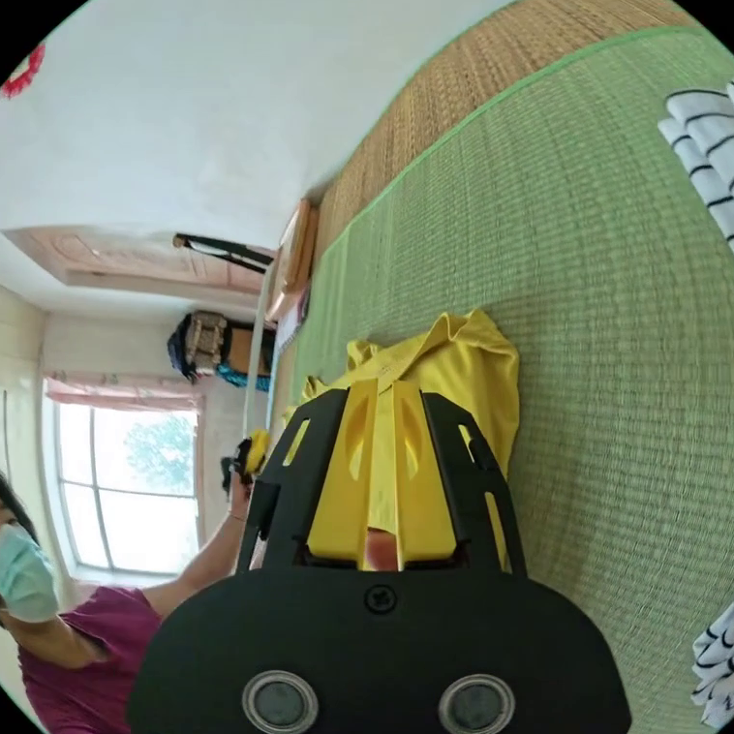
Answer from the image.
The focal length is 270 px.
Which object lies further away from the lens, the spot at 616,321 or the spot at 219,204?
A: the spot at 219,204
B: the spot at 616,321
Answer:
A
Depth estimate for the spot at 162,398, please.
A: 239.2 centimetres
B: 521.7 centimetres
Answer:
A
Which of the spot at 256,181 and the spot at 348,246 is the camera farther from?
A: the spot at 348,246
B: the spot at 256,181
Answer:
B
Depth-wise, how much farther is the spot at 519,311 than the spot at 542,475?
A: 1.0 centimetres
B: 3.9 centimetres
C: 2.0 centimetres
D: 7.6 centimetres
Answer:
B
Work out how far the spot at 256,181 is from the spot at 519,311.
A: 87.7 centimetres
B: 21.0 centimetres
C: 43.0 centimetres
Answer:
A
